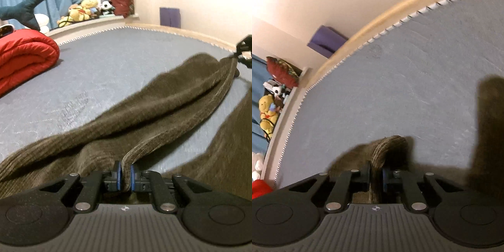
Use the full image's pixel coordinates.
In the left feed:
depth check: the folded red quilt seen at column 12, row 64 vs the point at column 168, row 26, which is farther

The point at column 168, row 26

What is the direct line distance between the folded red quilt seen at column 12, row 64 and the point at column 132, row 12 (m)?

About 1.287 meters

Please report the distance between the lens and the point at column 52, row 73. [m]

About 0.505 meters

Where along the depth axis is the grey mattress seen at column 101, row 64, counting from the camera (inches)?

About 19.4 inches

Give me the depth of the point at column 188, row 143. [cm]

About 20.8 centimeters

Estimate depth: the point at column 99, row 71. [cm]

About 44.4 centimeters

